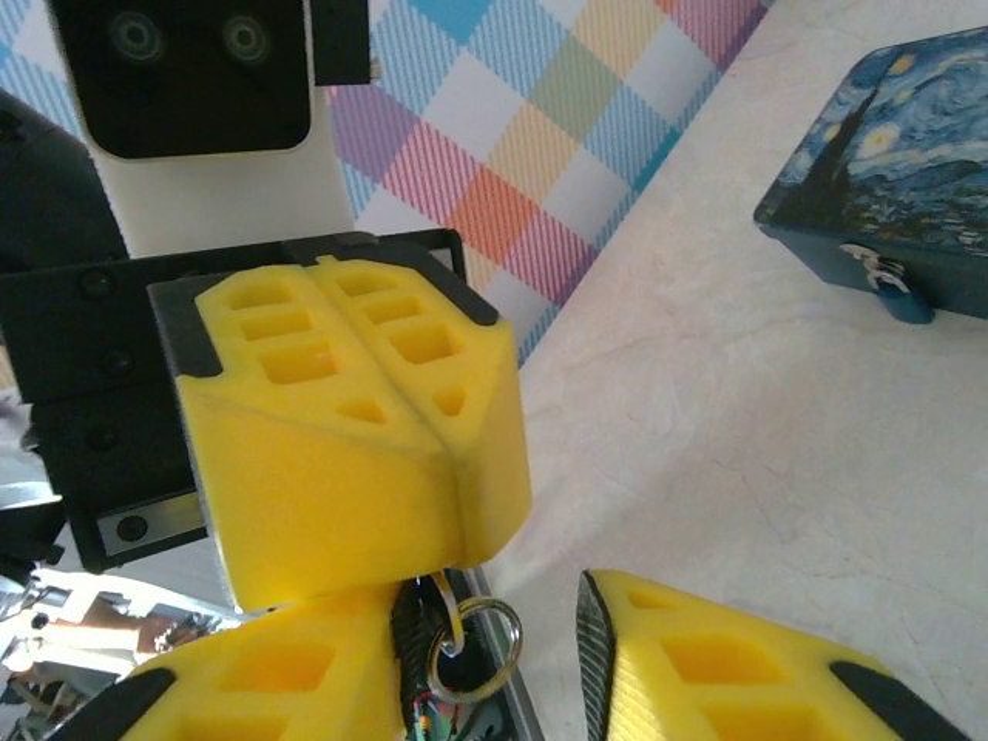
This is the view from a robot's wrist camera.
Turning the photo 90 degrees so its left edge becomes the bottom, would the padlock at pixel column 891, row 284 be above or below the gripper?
Above
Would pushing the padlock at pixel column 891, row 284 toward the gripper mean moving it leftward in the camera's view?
Yes
